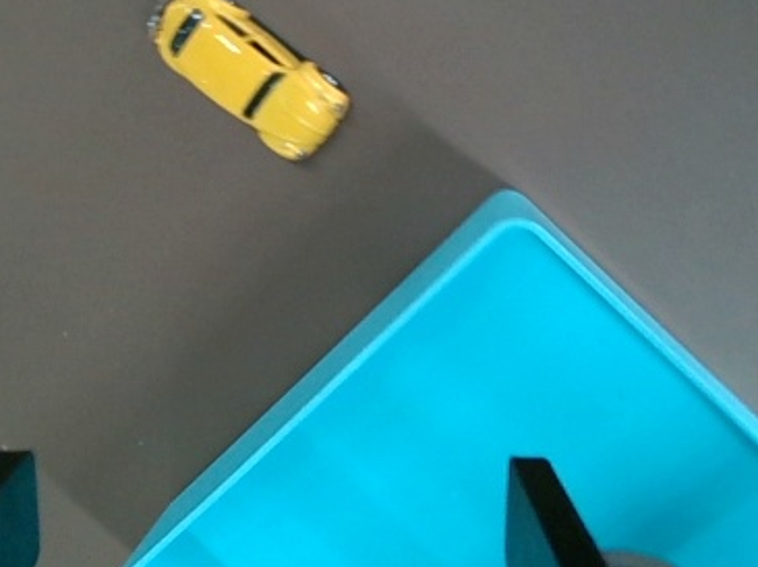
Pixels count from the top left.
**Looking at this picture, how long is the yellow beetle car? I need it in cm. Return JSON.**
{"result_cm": 10.6}

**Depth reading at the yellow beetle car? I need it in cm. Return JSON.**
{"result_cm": 38.4}

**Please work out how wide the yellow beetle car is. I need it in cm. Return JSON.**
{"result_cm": 4.5}

